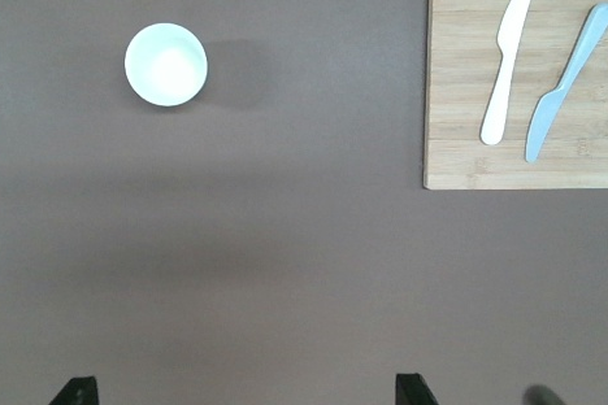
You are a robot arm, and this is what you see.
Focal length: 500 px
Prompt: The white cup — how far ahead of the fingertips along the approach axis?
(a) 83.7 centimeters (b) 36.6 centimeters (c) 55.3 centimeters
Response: (b)

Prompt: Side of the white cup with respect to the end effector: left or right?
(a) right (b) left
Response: (b)

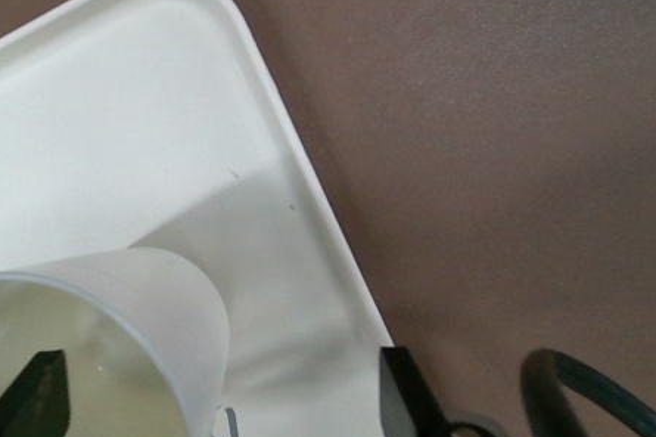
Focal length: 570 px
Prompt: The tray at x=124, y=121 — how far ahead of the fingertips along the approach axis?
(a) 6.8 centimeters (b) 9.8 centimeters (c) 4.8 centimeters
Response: (c)

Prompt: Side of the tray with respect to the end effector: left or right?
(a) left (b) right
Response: (a)

